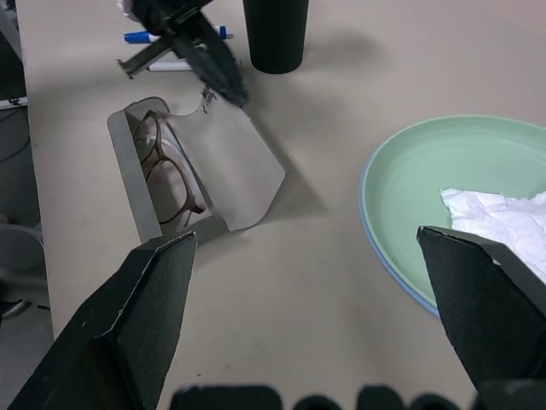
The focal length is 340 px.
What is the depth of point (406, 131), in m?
0.284
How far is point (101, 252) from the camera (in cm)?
26.6
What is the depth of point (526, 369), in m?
0.062
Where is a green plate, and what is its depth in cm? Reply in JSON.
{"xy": [473, 153], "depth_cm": 28.5}
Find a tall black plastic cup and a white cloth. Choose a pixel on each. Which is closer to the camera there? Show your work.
Tall black plastic cup: at (275, 21), depth ≈ 33.7 cm
White cloth: at (510, 221), depth ≈ 23.6 cm
Depths: 23.6 < 33.7
Answer: white cloth
